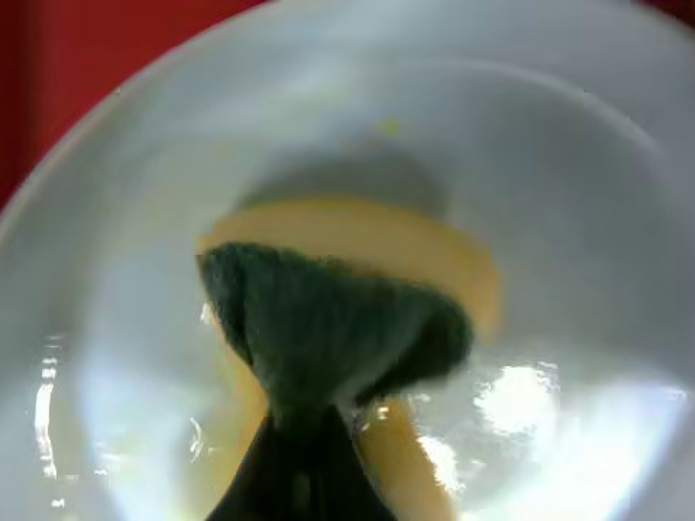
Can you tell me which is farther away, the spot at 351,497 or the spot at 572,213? the spot at 572,213
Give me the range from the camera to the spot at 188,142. 9.4 cm
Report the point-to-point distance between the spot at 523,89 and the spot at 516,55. 0.7 cm
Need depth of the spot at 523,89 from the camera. 10.5 cm
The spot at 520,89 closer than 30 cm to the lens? yes
